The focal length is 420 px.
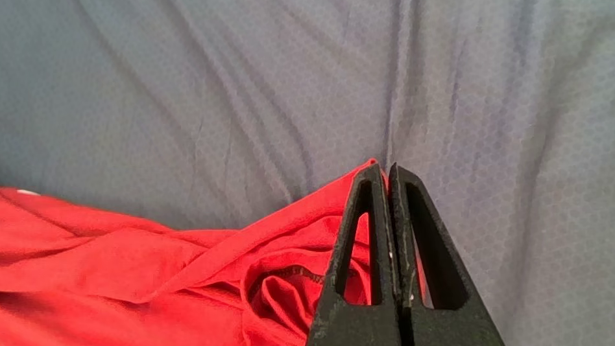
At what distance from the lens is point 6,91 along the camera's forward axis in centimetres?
47.9

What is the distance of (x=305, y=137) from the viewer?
37.1 cm

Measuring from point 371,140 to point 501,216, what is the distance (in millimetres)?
121

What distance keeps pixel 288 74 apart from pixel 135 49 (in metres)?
0.17

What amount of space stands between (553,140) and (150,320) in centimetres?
34.5

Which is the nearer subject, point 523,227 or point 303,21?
point 523,227

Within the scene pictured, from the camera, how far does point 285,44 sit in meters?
0.40

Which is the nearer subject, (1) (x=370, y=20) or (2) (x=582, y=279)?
(2) (x=582, y=279)

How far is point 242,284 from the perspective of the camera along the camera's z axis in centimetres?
29.3

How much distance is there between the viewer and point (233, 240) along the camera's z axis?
1.067 feet

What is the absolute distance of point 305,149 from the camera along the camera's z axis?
0.37 meters

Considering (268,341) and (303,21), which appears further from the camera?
(303,21)

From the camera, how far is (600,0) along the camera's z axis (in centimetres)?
33.4

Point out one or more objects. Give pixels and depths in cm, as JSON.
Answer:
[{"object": "garment", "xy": [126, 281], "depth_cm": 34.6}]

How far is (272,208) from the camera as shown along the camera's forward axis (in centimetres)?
36.4

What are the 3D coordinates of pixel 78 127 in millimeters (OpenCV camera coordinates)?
(-226, -44, 440)

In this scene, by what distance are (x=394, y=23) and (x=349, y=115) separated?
9.2cm

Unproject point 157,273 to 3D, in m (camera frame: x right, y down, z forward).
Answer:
(-0.120, 0.081, 0.345)
